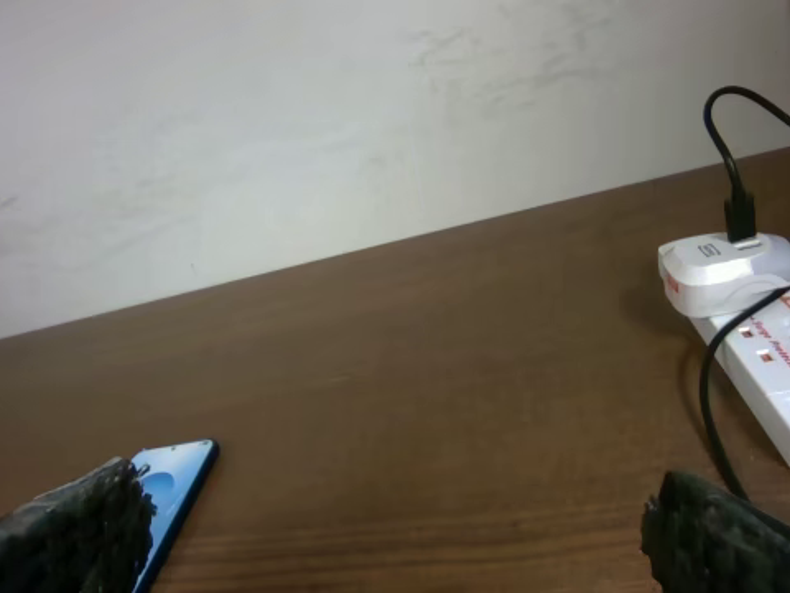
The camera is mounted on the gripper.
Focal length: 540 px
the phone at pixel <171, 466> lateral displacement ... 16.7 centimeters to the left
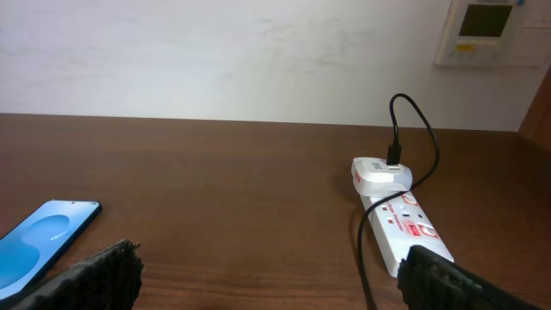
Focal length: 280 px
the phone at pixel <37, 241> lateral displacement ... 25.8 centimeters to the left
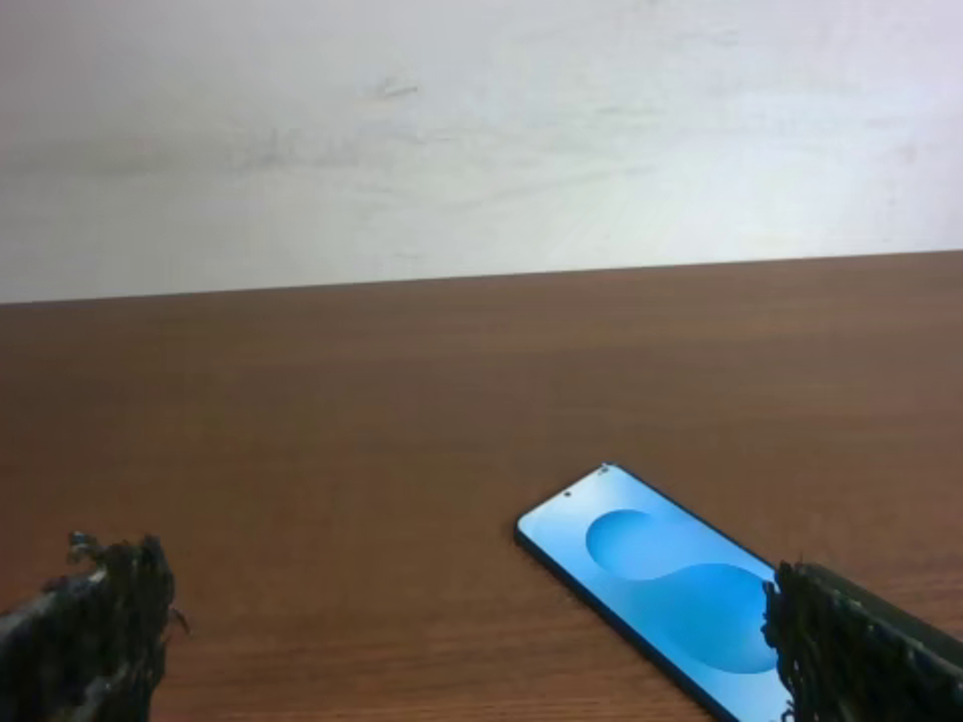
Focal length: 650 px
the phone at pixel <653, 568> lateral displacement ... 8.0 centimeters to the right
